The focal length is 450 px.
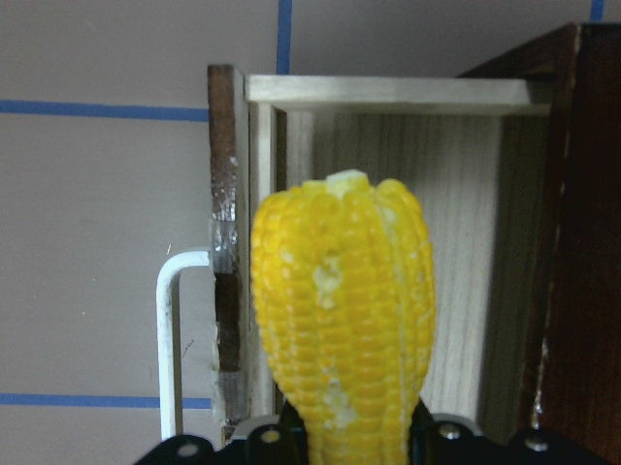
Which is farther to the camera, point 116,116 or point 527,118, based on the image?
point 116,116

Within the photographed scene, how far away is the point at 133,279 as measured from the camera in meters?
0.385

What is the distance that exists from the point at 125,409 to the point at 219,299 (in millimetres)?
292

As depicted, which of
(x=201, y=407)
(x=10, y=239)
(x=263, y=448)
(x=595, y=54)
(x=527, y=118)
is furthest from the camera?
(x=201, y=407)

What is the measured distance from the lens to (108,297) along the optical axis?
38.7 centimetres

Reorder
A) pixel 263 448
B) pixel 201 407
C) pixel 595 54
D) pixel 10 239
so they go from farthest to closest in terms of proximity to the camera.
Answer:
pixel 201 407, pixel 10 239, pixel 595 54, pixel 263 448

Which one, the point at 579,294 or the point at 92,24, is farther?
the point at 92,24

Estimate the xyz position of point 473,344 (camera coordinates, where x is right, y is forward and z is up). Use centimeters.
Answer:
(9.0, 26.3, -6.5)

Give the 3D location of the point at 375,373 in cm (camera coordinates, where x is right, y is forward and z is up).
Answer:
(1.4, 11.5, -3.6)

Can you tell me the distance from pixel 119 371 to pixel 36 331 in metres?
0.078

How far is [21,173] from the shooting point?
14.20 inches

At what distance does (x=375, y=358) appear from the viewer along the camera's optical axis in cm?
11.4

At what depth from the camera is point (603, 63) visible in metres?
0.160

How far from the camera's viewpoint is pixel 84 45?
13.49 inches

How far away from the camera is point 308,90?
18.7 cm

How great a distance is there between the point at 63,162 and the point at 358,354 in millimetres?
338

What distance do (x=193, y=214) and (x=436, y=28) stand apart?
244 millimetres

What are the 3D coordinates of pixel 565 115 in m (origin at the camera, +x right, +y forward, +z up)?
(0.090, 0.166, 0.043)

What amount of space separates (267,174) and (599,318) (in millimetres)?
147

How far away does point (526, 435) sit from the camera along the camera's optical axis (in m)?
0.111

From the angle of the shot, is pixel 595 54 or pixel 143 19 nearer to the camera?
pixel 595 54

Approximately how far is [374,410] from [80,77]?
34.6 cm

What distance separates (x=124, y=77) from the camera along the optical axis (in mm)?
349
